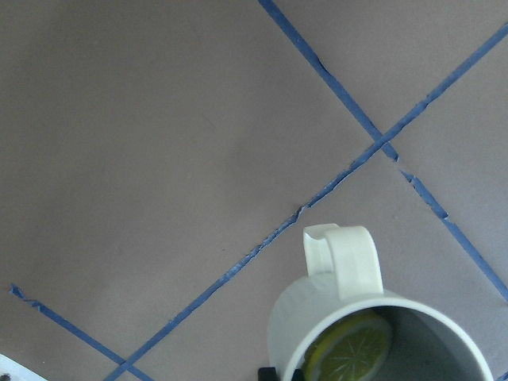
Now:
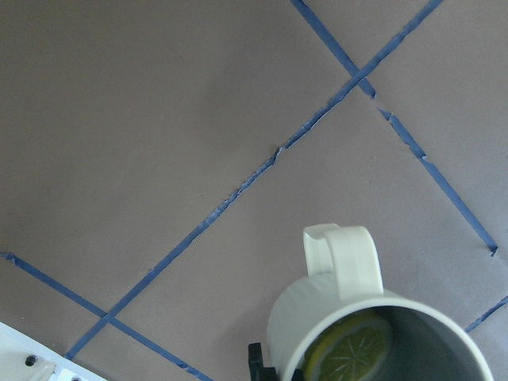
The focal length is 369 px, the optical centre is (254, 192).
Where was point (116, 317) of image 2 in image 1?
[134, 364]
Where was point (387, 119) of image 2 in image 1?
[410, 181]
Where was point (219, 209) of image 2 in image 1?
[240, 264]
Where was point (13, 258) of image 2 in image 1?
[38, 305]
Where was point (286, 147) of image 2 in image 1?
[308, 206]
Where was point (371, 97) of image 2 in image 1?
[394, 160]
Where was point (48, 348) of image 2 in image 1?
out of view
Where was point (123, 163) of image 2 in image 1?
[149, 218]
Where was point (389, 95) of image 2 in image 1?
[411, 158]
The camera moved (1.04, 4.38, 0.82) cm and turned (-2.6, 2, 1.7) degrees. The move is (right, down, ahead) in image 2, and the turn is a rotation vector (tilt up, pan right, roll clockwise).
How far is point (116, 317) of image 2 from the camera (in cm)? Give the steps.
In image 1: (134, 364)
Lens distortion: small
With the camera's turn undone = (134, 364) rotated by (2.6, -2, -1.7) degrees = (127, 350)
Disparity in y = 350 - 317 = 33 px
Pixels from centre = 350 - 192 = 158 px
Depth = (focal length × move down - pixels from centre × move ahead) / disparity = (369 × 4.38 - 158 × 0.82) / 33 = (1616.22 - 129.56) / 33 = 1486.66 / 33 = 45.1 cm
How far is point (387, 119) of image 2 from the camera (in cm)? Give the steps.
In image 1: (410, 181)
Lens distortion: small
With the camera's turn undone = (410, 181) rotated by (2.6, -2, -1.7) degrees = (395, 160)
Disparity in y = 160 - 119 = 41 px
Pixels from centre = 160 - 192 = -32 px
Depth = (focal length × move down - pixels from centre × move ahead) / disparity = (369 × 4.38 - (-32) × 0.82) / 41 = (1616.22 - (-26.24)) / 41 = 1642.46 / 41 = 40.1 cm
